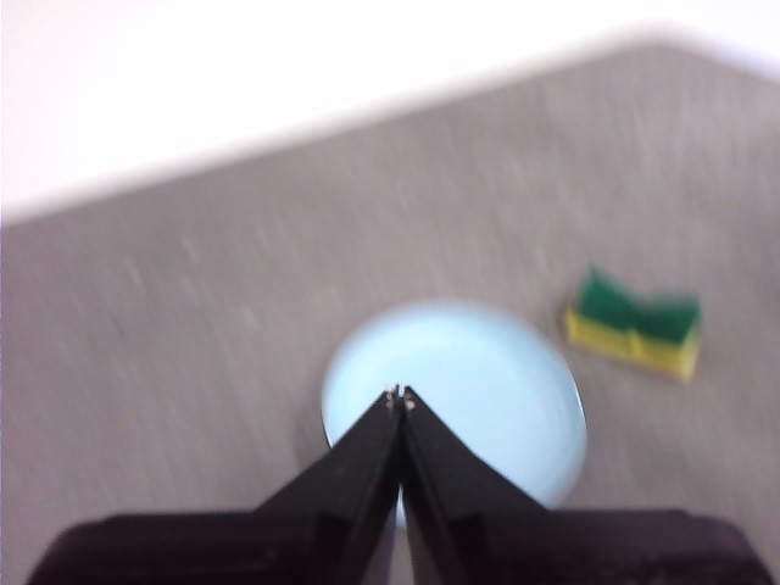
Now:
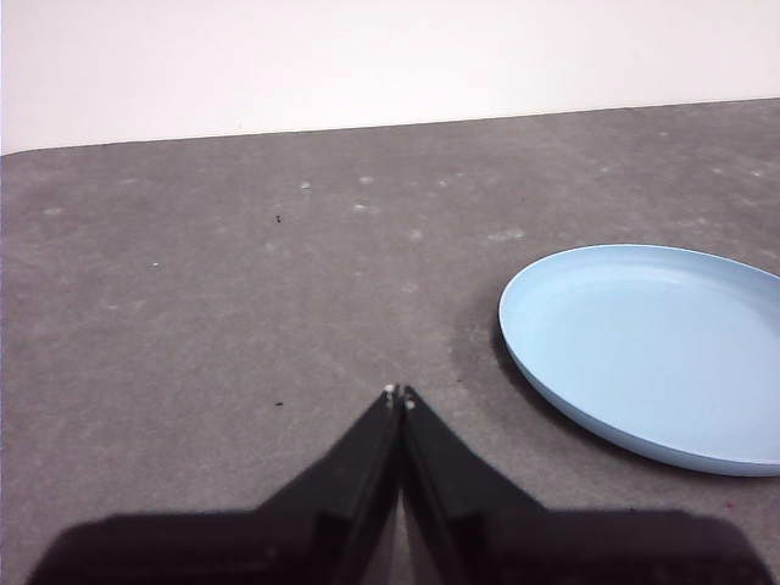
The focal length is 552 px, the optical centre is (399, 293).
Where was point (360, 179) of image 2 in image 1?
[187, 250]
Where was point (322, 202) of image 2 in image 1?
[156, 290]
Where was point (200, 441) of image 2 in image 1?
out of view
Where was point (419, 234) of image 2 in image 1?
[253, 313]
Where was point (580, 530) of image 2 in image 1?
on the gripper
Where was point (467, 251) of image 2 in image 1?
[296, 326]
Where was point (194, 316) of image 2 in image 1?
[65, 461]
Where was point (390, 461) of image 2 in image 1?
on the gripper
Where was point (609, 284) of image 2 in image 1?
[408, 344]
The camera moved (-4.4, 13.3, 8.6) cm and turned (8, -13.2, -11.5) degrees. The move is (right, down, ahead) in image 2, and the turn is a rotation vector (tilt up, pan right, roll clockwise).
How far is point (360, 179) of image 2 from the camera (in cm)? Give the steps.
Match in image 1: (187, 250)
Lens distortion: small
With the camera's turn undone = (187, 250) rotated by (-8, 13.2, 11.5) degrees = (328, 301)
Shift in y = 301 − 179 = 122 px
Pixels from centre = 301 − 293 = 8 px
Depth = (focal length × move down − pixels from centre × move ahead) ÷ shift = (552 × 13.3 − 8 × 8.6) ÷ 122 = (7341.6 − 68.8) ÷ 122 = 7272.8 ÷ 122 = 59.6 cm
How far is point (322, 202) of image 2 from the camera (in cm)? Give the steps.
Match in image 1: (156, 290)
Lens distortion: small
With the camera's turn undone = (156, 290) rotated by (-8, 13.2, 11.5) degrees = (292, 332)
Shift in y = 332 − 202 = 130 px
Pixels from centre = 332 − 293 = 39 px
Depth = (focal length × move down − pixels from centre × move ahead) ÷ shift = (552 × 13.3 − 39 × 8.6) ÷ 130 = (7341.6 − 335.4) ÷ 130 = 7006.2 ÷ 130 = 53.9 cm
